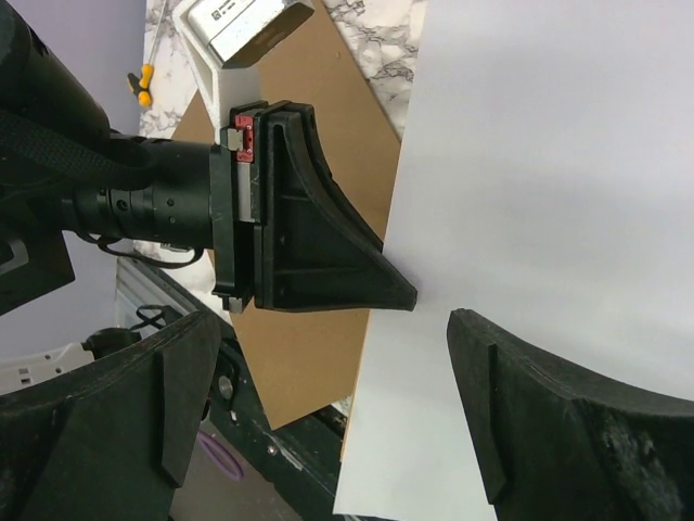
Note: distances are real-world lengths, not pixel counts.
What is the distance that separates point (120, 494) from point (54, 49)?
711 mm

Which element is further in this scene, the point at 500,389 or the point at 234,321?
the point at 234,321

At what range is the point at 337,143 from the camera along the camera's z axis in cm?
37.5

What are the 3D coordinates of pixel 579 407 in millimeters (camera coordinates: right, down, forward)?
(36, 23, 66)

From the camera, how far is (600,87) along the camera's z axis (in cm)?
20.2

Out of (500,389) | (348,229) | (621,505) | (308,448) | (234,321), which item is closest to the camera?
(621,505)

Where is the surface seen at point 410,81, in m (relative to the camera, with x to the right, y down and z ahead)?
(0.046, -0.138, 0.323)

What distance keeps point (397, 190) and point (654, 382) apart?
174 mm

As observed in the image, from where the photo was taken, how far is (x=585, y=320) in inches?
9.33

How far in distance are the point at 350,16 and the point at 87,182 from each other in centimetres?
26.6

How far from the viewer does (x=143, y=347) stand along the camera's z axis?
0.345 ft

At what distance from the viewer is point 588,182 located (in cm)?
21.5

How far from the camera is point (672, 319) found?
0.220 m

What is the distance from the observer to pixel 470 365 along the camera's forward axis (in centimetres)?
12.5

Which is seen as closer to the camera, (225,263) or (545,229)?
(225,263)

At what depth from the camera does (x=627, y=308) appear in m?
0.228

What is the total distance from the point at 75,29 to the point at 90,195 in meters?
0.555

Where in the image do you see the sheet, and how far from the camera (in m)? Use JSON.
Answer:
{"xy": [542, 163], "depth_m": 0.216}
